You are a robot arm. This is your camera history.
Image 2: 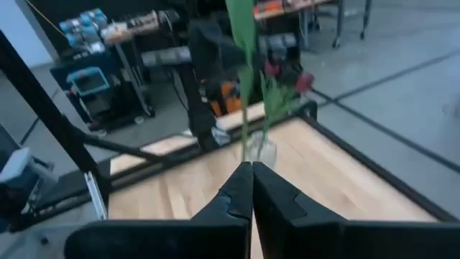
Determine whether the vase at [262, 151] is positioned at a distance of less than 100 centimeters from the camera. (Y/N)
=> Y.
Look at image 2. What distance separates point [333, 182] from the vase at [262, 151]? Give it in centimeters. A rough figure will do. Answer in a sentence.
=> Measured in 3D, the distance from point [333, 182] to the vase at [262, 151] is 21 centimeters.
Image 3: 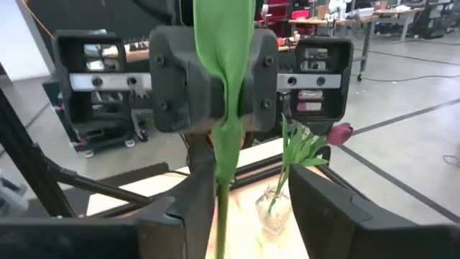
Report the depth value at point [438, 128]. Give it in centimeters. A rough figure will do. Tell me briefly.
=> The z-distance from the camera to point [438, 128] is 244 centimeters.
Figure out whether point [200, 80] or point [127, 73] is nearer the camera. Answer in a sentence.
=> Comparing how far point [127, 73] and point [200, 80] are from the camera, the nearer is point [200, 80].
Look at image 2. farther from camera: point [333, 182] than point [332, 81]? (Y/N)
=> N.
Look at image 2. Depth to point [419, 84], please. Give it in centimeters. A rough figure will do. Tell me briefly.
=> The picture puts point [419, 84] at a depth of 244 centimeters.
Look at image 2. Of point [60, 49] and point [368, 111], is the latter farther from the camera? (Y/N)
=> N.
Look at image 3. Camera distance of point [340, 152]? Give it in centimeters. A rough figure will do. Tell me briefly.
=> In camera coordinates, point [340, 152] has a depth of 224 centimeters.
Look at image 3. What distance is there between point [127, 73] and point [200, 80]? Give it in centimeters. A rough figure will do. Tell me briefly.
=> Point [127, 73] and point [200, 80] are 7 centimeters apart.
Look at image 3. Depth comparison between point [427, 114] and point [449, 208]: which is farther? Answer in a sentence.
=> Between point [449, 208] and point [427, 114], the one that lies farther from the camera is point [427, 114].
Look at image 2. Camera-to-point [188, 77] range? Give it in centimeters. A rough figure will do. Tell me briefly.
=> The camera is separated from point [188, 77] by 64 centimeters.
